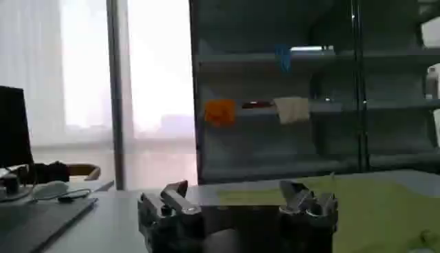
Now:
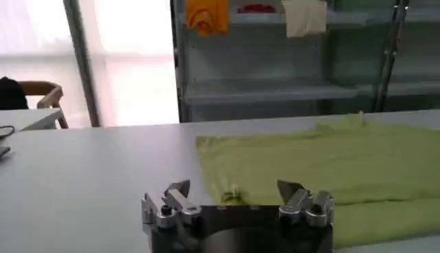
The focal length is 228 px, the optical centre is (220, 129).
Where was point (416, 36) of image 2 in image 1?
[389, 118]
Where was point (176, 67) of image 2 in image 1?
[197, 150]
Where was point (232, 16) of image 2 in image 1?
[237, 111]
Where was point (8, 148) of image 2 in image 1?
[96, 199]
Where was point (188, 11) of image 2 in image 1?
[205, 109]
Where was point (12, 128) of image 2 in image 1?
[88, 191]
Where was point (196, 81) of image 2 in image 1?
[211, 159]
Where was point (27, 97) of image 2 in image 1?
[70, 177]
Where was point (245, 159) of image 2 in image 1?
[249, 200]
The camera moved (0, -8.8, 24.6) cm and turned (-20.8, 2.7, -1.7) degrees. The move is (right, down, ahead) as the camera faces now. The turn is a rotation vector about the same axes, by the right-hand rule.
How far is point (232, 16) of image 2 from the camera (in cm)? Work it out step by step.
Same point in image 1: (237, 111)
Lens distortion: small
Corrected for the turn = (237, 111) rotated by (20.8, -2.7, 1.7) degrees = (229, 22)
Parallax in y = 22 - 16 = 6 px, too small to triangulate
Depth ~ 100.7 cm
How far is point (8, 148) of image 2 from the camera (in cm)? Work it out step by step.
Same point in image 1: (96, 199)
Lens distortion: small
Corrected for the turn = (96, 199) rotated by (20.8, -2.7, 1.7) degrees = (86, 111)
Parallax in x = 86 - 8 = 78 px
Pixels from centre = 86 - 220 = -134 px
Depth = (focal length * move right - pixels from centre * move ahead) / parallax = (228 * 0 - (-134) * 24.6) / 78 = (0 - (-3296.4)) / 78 = 3296.4 / 78 = 42.3 cm
